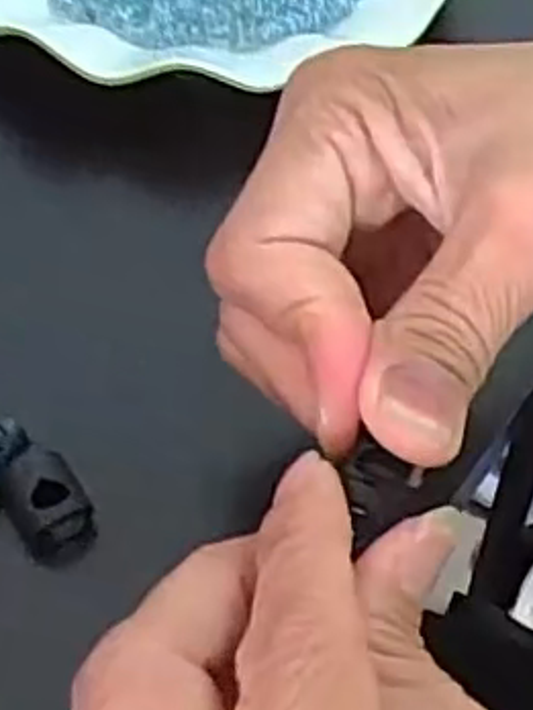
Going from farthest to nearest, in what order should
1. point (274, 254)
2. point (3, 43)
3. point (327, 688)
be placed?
1. point (3, 43)
2. point (274, 254)
3. point (327, 688)

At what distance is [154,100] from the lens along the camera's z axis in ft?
1.131

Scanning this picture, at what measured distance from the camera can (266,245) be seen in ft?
0.697

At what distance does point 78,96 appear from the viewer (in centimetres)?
34.8

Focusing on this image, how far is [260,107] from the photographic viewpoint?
0.342m

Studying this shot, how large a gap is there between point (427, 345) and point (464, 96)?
0.163 feet

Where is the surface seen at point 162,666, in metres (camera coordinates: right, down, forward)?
(-0.015, 0.045, 0.172)

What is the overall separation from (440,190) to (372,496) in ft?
0.200

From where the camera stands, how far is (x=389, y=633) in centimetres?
18.8

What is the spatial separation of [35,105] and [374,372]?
0.192 meters

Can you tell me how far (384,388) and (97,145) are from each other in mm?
191

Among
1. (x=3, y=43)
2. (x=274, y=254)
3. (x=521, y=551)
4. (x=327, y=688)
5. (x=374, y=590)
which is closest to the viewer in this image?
(x=327, y=688)

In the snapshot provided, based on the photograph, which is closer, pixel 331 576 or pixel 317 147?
pixel 331 576

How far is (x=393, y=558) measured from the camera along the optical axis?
195 mm

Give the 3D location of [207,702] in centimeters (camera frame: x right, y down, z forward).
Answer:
(-0.8, 5.0, 17.0)

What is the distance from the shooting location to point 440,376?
20.4 cm

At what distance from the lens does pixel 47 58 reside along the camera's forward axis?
0.343 m

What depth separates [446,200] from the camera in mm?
218

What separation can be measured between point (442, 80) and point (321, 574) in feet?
0.327

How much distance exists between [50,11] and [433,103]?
0.202 m

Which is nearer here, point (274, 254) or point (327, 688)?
point (327, 688)

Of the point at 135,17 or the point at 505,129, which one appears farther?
the point at 135,17

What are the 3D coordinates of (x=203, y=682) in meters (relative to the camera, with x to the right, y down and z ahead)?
(-0.009, 0.048, 0.173)
